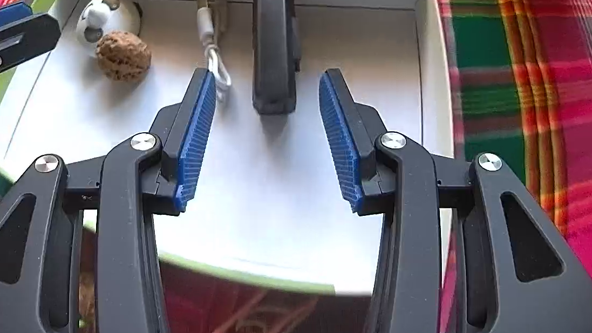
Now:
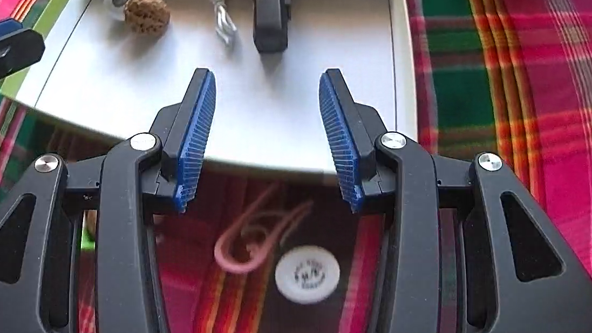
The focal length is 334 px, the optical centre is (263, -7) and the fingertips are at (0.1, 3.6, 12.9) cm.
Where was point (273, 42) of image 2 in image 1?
[277, 108]
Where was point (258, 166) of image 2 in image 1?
[252, 271]
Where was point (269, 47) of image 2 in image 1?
[272, 111]
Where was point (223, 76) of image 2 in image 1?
[215, 139]
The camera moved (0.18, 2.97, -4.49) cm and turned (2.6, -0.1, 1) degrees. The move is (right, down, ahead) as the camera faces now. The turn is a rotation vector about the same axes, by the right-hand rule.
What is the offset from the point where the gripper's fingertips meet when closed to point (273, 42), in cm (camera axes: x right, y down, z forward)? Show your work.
Same point in image 1: (277, 108)
Lens distortion: small
Without the rotation = (277, 108) rotated by (-2.6, 0.1, -1) degrees = (280, 125)
Shift in y = 125 - 42 = 83 px
Pixels from centre = 125 - (-7) = 132 px
Depth = (focal length * move down - pixels from centre * move ahead) / shift = (334 * 2.97 - 132 * (-4.49)) / 83 = (991.98 - (-592.68)) / 83 = 1584.66 / 83 = 19.1 cm
Right of the camera = (x - centre x) * depth / focal length = (273 - 263) * 19.1 / 334 = 0.6 cm
Down from the camera = (y - centre y) * depth / focal length = (42 - (-7)) * 19.1 / 334 = 2.8 cm
Offset = (right, down, depth) - fingertips = (0.6, 2.8, 19.1) - (0.1, 3.6, 12.9) = (0.5, -0.8, 6.2) cm
If I closed now, would that point be between the fingertips? no
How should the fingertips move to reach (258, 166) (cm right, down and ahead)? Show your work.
Same point in image 1: (252, 271)
Lens distortion: too large to triangulate
Depth by eye ≈ 11.9 cm
Right of the camera ≈ -0.2 cm
Down from the camera ≈ 6.8 cm
Offset = (right, down, depth) - fingertips = (-0.2, 6.8, 11.9) - (0.1, 3.6, 12.9) = (-0.3, 3.2, -1.0) cm
If I closed now, would that point be between the fingertips? no
